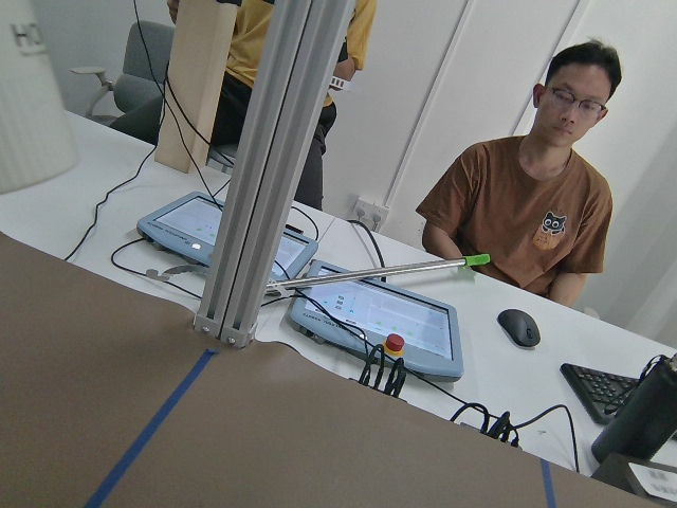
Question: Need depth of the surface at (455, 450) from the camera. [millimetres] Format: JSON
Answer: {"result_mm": 539}

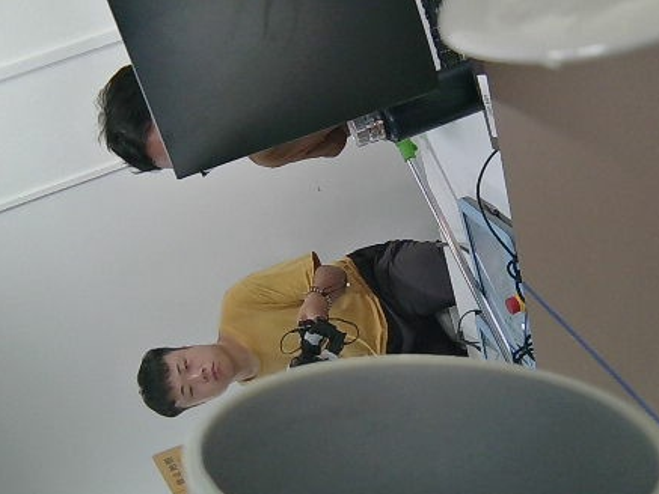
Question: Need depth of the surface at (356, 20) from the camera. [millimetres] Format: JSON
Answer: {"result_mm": 775}

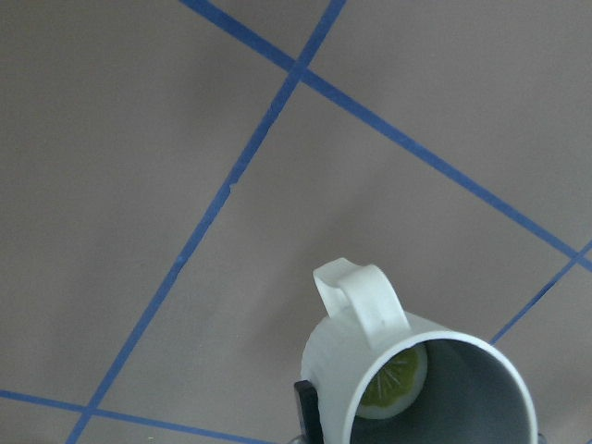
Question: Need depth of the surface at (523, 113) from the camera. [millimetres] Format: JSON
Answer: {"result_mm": 374}

